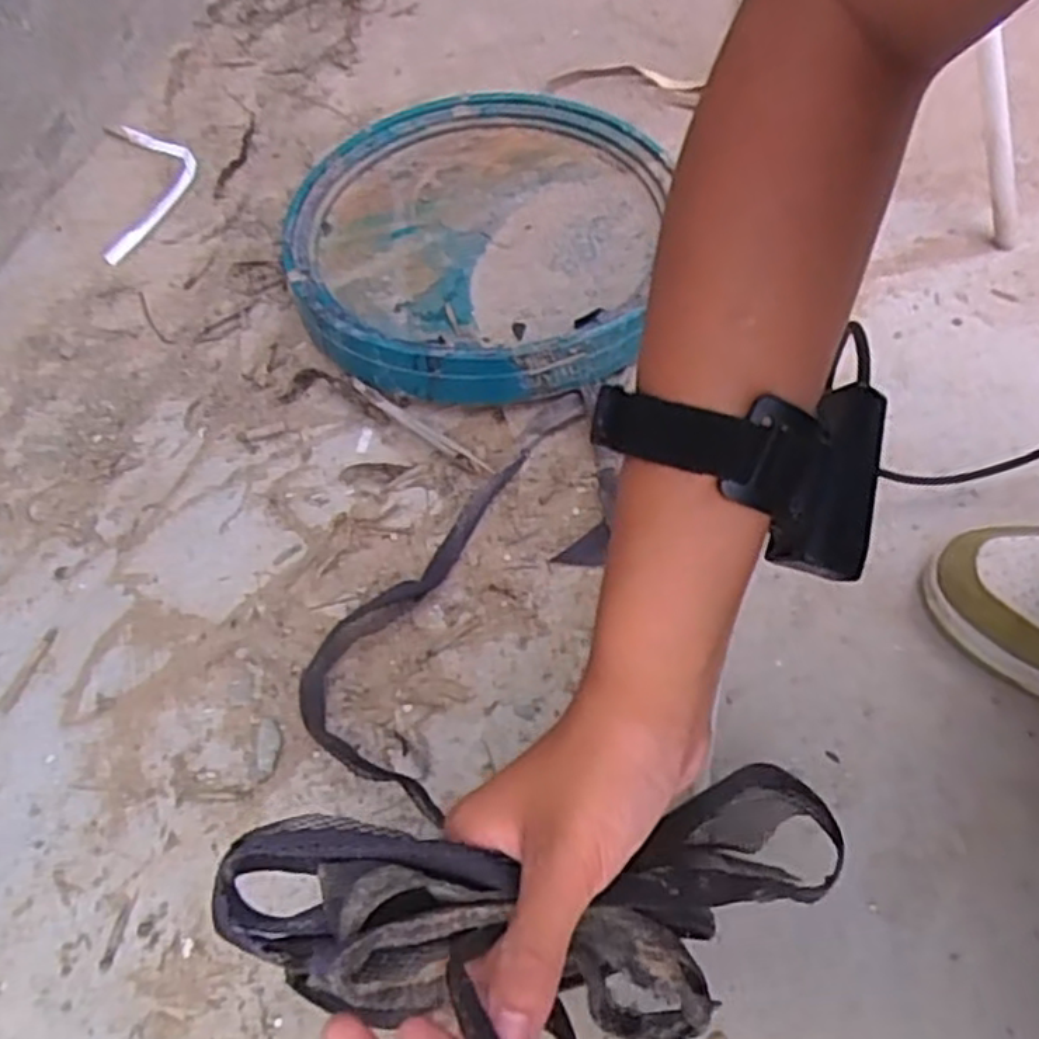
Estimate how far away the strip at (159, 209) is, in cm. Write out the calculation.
Edge pixels: (119, 126), (115, 266)
Actual size ≈ 11.5 cm
Size in the image = sqrt((119 - 115)^2 + (266 - 126)^2) = 140 px
Focal length ≈ 900 px
Depth = focal length * actual size / size in the image = 900 * 11.5 / 140 = 73.9 cm
